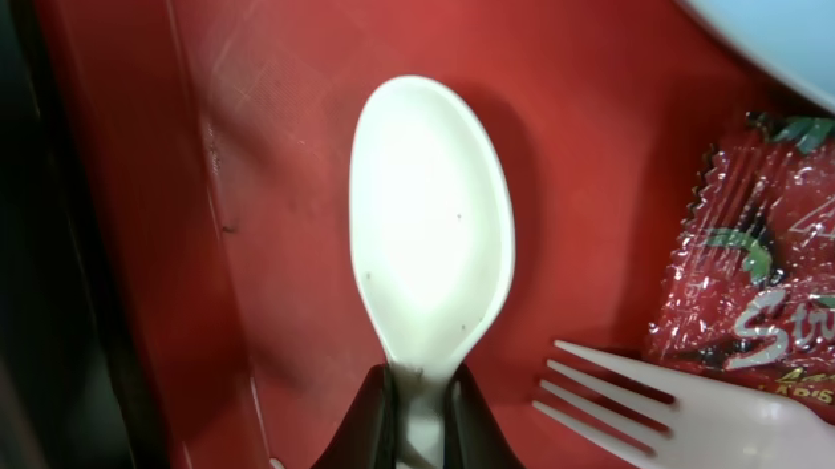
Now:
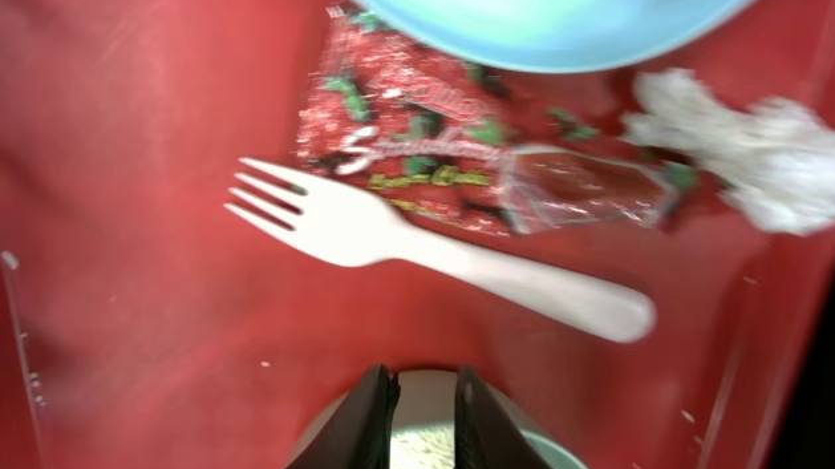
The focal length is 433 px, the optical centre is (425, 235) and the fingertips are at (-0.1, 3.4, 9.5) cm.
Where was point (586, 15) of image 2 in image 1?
out of view
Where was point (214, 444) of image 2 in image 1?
out of view
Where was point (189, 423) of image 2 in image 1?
out of view
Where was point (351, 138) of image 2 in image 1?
[749, 314]
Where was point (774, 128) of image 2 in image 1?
out of view
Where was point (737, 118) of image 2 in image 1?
out of view
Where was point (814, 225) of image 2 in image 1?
out of view
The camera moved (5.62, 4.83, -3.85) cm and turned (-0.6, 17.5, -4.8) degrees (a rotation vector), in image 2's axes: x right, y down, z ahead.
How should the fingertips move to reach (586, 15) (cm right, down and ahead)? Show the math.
In image 1: out of view, so can't triangulate
Estimated depth ≈ 12.7 cm
Right of the camera = (x − centre x) × depth / focal length = (586 − 425) × 12.7 / 433 = 4.7 cm
Down from the camera = (y − centre y) × depth / focal length = (15 − 235) × 12.7 / 433 = -6.5 cm
From the fingertips = (right, down, depth) − fingertips = (4.7, -6.5, 12.7) − (-0.1, 3.4, 9.5) = (4.8, -9.9, 3.2) cm
Would the fingertips close on that exact spot? no
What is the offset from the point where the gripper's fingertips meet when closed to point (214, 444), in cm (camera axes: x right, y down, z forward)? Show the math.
In image 1: out of view, so can't triangulate
Estimated depth ≈ 15.6 cm
Right of the camera = (x − centre x) × depth / focal length = (214 − 425) × 15.6 / 433 = -7.6 cm
Down from the camera = (y − centre y) × depth / focal length = (444 − 235) × 15.6 / 433 = 7.5 cm
From the fingertips = (right, down, depth) − fingertips = (-7.6, 7.5, 15.6) − (-0.1, 3.4, 9.5) = (-7.5, 4.1, 6.1) cm
Would the fingertips close on that exact spot? no
